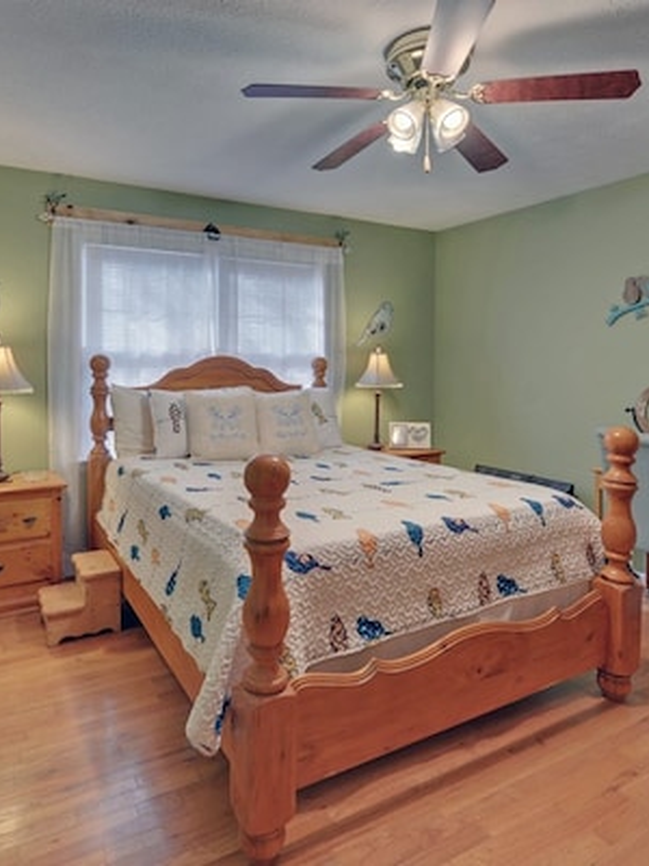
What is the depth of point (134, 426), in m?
3.506
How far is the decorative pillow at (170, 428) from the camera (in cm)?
344.1
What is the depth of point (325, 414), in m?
3.891
